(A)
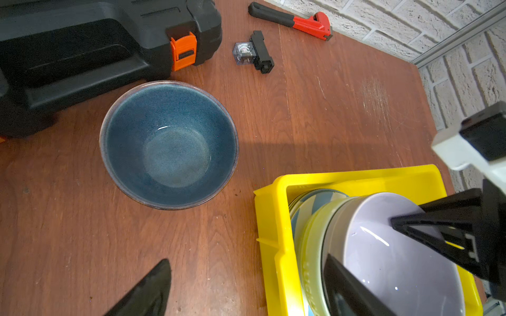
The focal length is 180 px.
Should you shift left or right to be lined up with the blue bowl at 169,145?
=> left
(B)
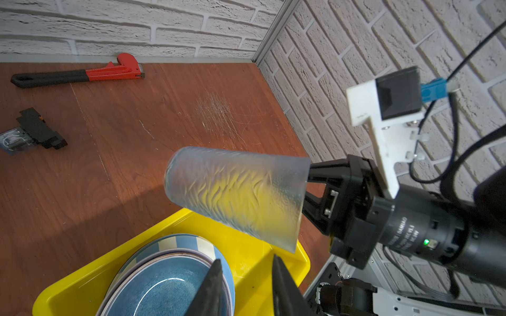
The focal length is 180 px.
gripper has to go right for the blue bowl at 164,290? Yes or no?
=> no
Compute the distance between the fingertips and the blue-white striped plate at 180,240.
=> 0.279 metres
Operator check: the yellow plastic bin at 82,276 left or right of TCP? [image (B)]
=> left
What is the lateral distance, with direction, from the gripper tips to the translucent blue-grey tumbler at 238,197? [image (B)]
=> left: 0.008 metres
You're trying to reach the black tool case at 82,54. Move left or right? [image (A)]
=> left
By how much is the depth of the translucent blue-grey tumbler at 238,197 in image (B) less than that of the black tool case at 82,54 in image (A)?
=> 0.051 metres
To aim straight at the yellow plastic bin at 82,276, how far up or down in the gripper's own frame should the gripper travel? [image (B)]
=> down: 0.125 metres
